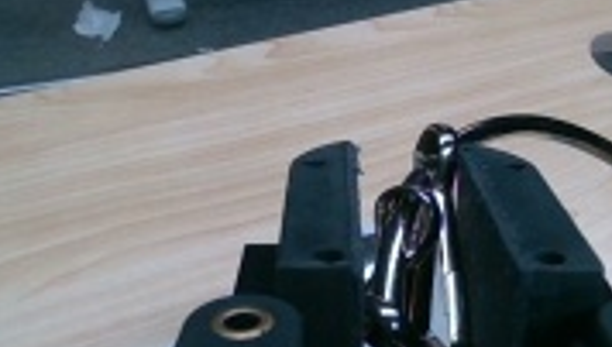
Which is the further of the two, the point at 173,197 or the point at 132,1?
the point at 132,1

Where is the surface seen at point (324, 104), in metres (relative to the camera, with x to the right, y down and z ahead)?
(0.011, -0.039, 0.423)

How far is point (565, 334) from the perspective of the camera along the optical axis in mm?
75

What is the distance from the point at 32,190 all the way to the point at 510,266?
0.332 metres

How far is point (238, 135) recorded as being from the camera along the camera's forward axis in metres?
0.403

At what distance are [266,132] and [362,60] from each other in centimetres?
8.5

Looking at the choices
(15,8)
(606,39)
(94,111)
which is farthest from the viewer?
(15,8)

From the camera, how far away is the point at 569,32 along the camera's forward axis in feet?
1.585

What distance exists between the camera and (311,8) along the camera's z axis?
1.507 meters

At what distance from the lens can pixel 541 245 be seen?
0.257 feet

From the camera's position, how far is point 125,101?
41.3cm

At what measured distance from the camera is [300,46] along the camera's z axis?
0.453m

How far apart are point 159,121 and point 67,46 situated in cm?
105.1

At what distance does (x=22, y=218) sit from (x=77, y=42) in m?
1.094

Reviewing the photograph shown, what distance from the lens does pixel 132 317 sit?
331 millimetres

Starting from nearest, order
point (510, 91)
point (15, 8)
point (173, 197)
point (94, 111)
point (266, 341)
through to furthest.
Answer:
1. point (266, 341)
2. point (173, 197)
3. point (94, 111)
4. point (510, 91)
5. point (15, 8)

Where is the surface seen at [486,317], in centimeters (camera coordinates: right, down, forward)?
(2.1, 1.7, 8.5)

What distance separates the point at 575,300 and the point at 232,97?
1.176 feet

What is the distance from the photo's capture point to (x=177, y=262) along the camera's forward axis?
0.351 m

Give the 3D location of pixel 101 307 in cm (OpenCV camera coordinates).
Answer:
(-9.0, 5.9, 33.3)

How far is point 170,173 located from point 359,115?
0.111m

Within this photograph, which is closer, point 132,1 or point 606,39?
point 606,39

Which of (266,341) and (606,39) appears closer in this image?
(266,341)
